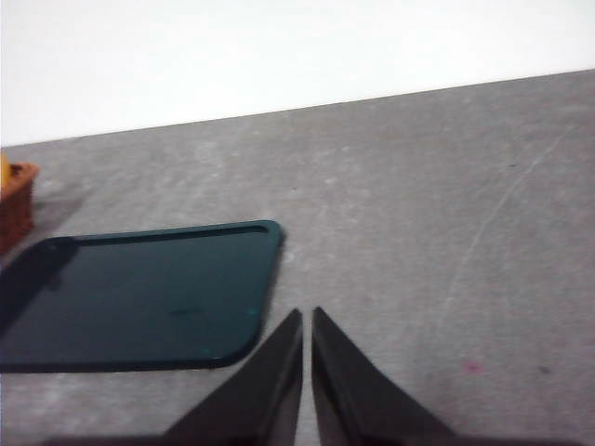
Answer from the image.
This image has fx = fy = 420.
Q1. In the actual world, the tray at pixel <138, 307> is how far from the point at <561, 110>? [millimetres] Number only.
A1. 525

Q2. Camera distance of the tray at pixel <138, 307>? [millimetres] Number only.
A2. 329

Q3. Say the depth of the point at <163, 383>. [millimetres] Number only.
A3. 266

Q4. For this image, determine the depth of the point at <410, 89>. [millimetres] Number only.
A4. 665

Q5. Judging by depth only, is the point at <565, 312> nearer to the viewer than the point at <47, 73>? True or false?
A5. true

